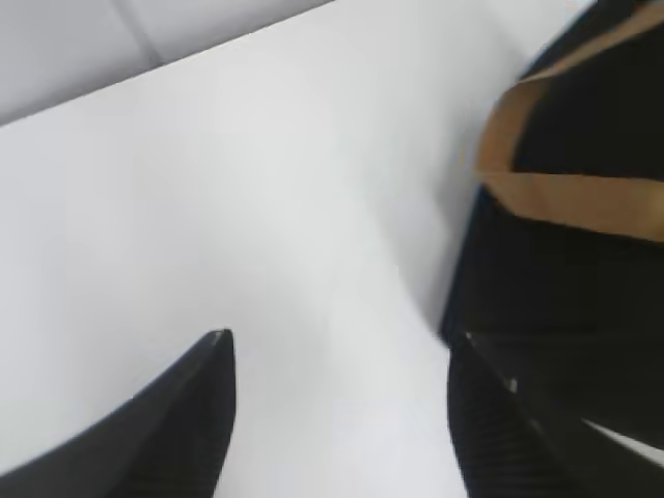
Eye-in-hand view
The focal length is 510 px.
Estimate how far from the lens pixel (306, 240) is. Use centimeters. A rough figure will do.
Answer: 34 centimeters
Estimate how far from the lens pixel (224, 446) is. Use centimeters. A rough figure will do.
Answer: 11 centimeters
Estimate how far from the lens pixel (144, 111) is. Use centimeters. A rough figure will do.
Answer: 37 centimeters
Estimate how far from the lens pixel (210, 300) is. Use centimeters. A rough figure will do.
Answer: 33 centimeters
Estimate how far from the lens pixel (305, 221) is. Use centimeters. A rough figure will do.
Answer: 35 centimeters
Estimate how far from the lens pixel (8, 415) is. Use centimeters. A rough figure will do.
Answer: 32 centimeters
